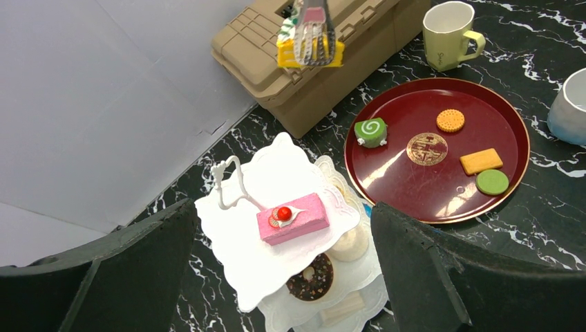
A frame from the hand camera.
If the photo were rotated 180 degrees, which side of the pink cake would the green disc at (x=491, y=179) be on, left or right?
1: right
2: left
2
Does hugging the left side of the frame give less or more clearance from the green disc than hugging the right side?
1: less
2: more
2
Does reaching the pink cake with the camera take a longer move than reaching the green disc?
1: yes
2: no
2
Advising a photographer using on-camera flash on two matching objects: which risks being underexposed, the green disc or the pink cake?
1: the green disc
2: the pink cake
1
